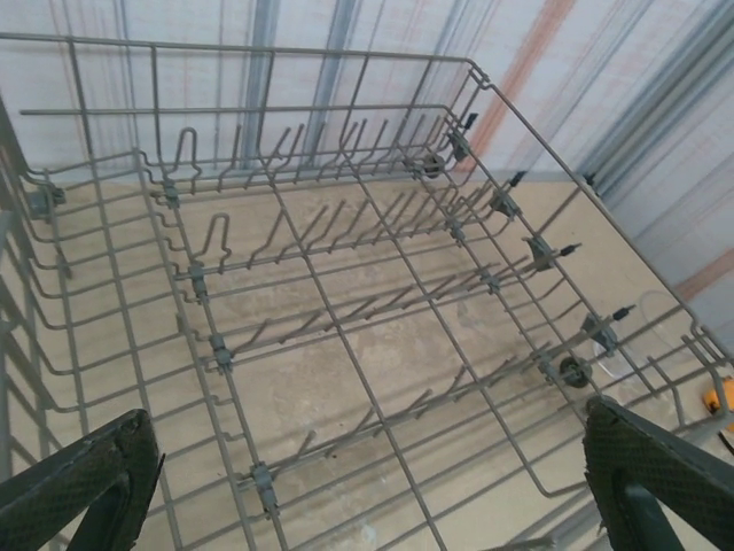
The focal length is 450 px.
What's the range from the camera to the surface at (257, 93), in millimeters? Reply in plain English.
Measured from the camera, the surface at (257, 93) is 508 mm away.

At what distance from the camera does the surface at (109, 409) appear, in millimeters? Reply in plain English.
Looking through the camera, the surface at (109, 409) is about 347 mm away.

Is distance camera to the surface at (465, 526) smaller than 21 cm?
Nope.

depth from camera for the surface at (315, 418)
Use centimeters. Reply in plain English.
In camera coordinates, the surface at (315, 418) has a depth of 39.7 cm.

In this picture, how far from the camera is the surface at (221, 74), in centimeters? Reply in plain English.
The estimated depth of the surface at (221, 74) from the camera is 47.5 cm.

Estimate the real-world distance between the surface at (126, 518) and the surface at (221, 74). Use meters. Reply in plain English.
The Euclidean distance from the surface at (126, 518) to the surface at (221, 74) measures 0.480 m.

